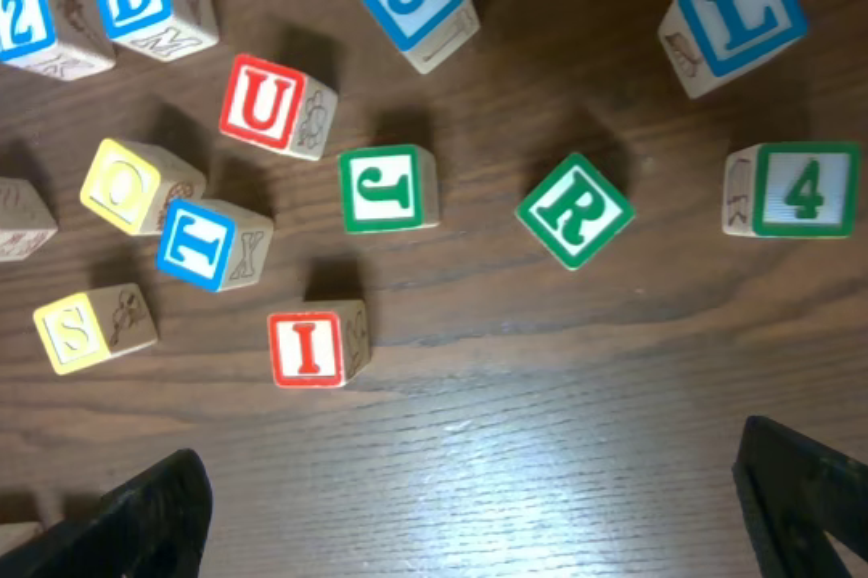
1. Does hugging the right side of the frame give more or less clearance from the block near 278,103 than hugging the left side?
More
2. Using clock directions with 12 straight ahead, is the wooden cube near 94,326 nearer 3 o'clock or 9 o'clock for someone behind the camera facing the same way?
9 o'clock
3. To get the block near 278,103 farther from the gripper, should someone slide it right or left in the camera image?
Left
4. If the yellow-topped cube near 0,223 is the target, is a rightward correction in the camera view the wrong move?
Yes
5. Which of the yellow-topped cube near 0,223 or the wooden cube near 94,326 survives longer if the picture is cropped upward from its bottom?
The yellow-topped cube
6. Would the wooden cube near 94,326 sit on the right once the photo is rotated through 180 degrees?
Yes
